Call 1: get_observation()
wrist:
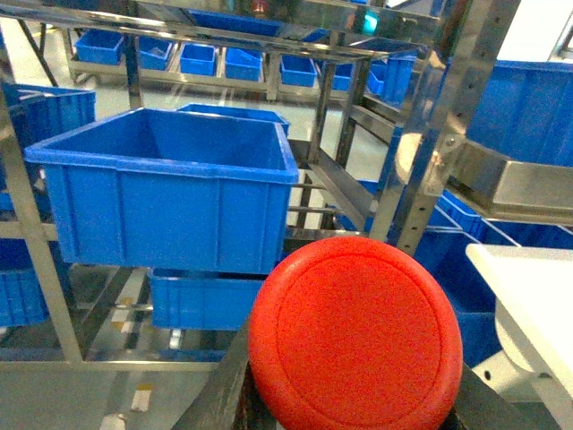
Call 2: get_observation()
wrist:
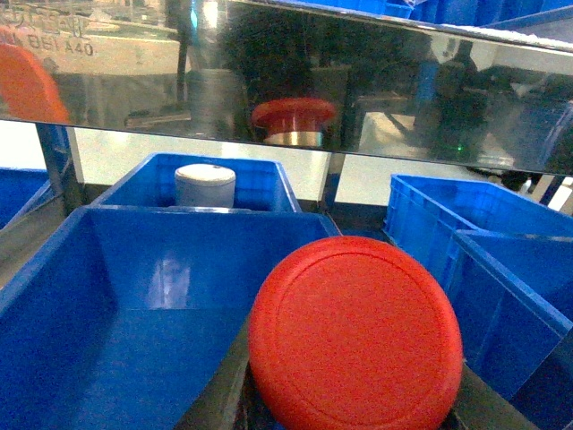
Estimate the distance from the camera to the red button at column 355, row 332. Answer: approx. 2.5 inches
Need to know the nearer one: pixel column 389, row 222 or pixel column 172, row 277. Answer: pixel column 172, row 277
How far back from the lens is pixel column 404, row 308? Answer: approx. 2.5 inches
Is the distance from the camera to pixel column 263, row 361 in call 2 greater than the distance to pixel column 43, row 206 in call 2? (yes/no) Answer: no
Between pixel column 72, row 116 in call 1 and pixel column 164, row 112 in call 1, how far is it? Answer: approx. 15.0 inches
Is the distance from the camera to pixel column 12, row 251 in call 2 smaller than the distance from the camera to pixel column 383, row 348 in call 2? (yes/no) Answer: no
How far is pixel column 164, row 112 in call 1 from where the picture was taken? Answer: approx. 34.8 inches
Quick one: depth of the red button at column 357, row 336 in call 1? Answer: approx. 2.5 inches
